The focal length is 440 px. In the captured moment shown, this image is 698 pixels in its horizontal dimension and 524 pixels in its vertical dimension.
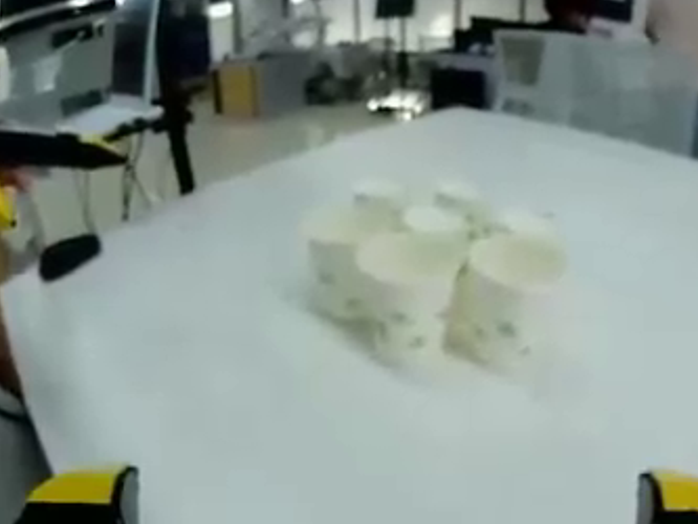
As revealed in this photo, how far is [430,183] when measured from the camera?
664 millimetres

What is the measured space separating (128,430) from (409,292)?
225mm

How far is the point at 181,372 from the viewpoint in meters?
0.333

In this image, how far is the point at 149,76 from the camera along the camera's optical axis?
567mm

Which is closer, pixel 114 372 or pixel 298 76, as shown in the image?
pixel 114 372

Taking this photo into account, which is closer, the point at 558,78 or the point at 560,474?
the point at 560,474

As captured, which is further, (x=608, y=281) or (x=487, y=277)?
(x=608, y=281)

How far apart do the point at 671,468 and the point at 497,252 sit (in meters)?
0.196

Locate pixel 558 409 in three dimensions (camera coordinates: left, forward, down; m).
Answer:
(-0.143, 0.268, 0.101)

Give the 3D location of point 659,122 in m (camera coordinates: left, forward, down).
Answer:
(-0.738, 0.843, -0.348)

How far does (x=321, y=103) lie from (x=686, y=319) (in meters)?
5.421

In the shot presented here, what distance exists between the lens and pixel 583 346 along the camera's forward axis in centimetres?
31.9

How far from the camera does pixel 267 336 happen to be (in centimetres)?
36.7

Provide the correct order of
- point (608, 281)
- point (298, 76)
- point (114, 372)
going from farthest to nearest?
point (298, 76)
point (608, 281)
point (114, 372)

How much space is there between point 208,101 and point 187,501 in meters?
5.964

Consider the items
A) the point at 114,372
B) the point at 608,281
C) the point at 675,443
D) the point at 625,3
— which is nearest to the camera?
the point at 675,443

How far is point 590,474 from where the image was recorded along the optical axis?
21.8 cm

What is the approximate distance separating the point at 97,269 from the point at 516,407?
49.7 cm

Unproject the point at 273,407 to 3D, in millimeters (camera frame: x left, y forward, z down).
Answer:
(54, 296, 101)

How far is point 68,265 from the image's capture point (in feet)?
1.635

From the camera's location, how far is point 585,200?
0.588m

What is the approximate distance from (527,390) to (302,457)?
0.162m

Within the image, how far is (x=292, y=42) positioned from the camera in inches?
206.10
